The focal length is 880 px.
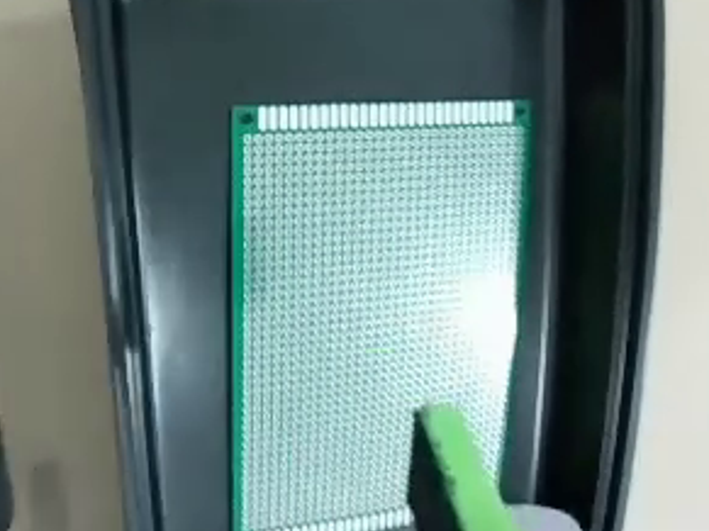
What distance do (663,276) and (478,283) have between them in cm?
6.9

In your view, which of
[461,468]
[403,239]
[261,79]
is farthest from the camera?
[403,239]

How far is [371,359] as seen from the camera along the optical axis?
23.1cm

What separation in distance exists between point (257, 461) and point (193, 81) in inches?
3.93

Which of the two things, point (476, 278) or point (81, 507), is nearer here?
point (81, 507)

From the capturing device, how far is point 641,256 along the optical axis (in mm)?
213

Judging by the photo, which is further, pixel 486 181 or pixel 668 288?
pixel 668 288

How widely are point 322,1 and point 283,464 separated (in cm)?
11.9

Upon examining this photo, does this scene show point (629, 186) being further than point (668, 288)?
No

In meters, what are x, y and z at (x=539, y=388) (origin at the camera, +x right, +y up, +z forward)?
(0.053, -0.035, 0.248)

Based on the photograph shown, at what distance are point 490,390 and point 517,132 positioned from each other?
0.240 feet

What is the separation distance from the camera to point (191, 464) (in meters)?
0.22

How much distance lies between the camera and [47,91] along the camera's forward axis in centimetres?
18.2

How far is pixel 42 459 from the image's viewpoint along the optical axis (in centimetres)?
20.6

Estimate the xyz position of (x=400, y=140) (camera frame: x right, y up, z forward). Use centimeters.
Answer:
(1.2, 3.1, 21.6)

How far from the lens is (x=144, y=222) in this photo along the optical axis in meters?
0.20

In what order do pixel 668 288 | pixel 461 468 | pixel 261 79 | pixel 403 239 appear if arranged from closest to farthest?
pixel 461 468 < pixel 261 79 < pixel 403 239 < pixel 668 288

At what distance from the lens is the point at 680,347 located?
0.28m

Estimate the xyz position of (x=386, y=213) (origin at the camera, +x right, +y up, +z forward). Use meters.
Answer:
(0.008, 0.013, 0.221)

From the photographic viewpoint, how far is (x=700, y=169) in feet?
0.85

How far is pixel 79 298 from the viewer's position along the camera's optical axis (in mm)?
198

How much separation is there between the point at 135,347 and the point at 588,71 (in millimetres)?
128
